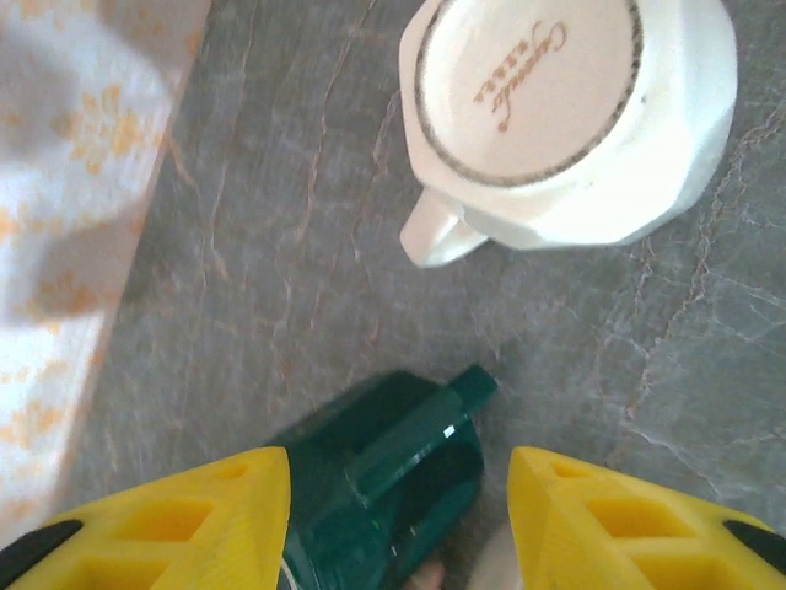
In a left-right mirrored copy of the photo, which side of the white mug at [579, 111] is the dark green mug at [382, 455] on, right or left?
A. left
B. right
B
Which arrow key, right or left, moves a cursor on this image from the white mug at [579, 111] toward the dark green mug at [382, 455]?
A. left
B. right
A
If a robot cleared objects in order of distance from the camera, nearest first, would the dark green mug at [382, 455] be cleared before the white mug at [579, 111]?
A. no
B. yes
A
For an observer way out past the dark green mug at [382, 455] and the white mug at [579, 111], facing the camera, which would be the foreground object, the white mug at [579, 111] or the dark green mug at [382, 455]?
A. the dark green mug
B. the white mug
A
